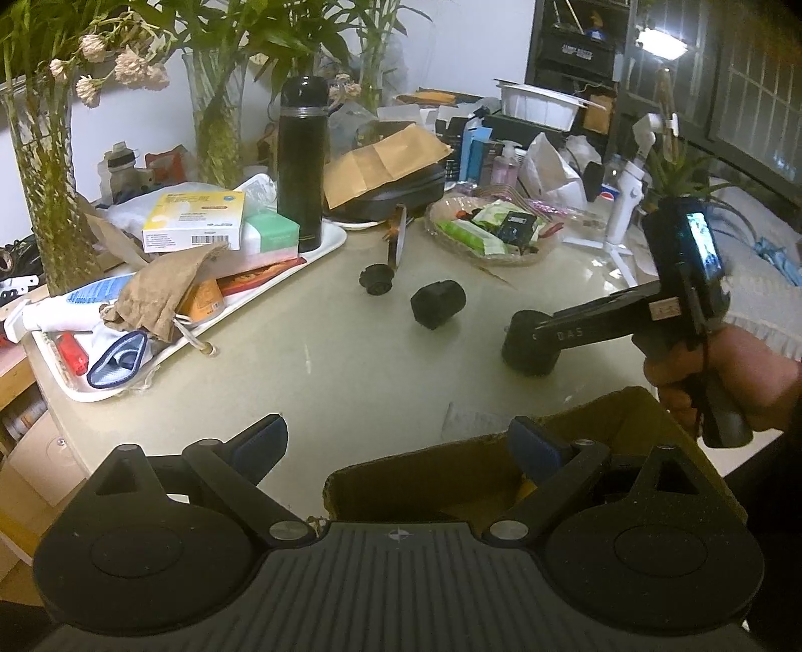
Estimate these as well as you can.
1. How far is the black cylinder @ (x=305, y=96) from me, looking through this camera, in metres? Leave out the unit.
0.373
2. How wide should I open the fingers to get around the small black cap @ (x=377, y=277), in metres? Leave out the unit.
0.038
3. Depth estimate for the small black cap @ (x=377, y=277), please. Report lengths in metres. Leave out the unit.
0.416
